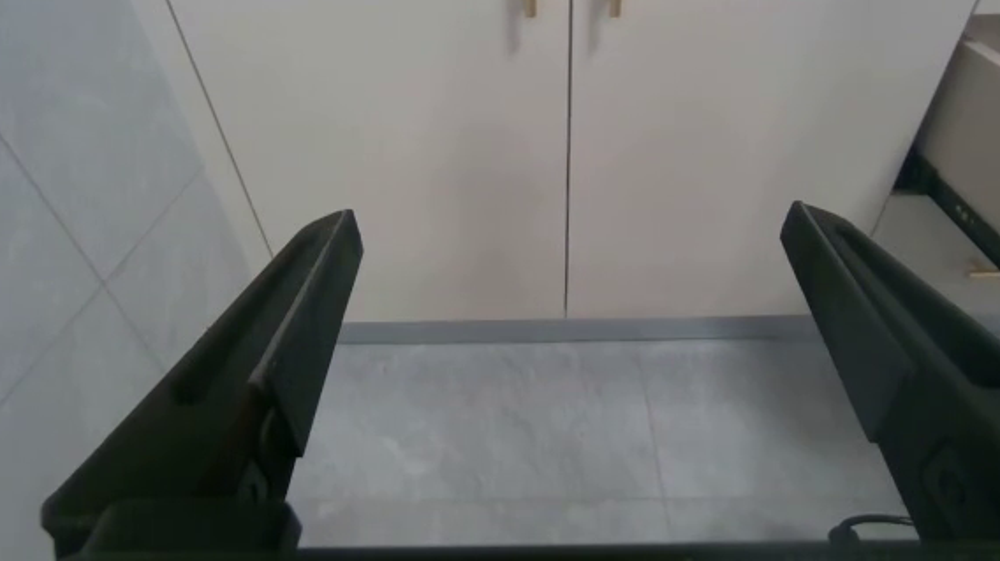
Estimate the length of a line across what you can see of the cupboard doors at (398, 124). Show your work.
True span ≈ 39.2 cm
Edge pixels: (220, 124), (566, 124)
Span in pixels = 566 - 220 = 346 px
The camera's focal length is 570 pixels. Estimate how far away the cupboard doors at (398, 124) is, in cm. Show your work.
Distance = focal length · true span / span in pixels = 570 · 39.2 / 346 = 64.6 cm
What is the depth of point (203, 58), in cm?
59.3
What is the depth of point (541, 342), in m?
0.988
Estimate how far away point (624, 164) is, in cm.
70.0
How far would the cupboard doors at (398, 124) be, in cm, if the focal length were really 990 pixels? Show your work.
Distance = focal length · true span / span in pixels = 990 · 39.2 / 346 = 112.2 cm
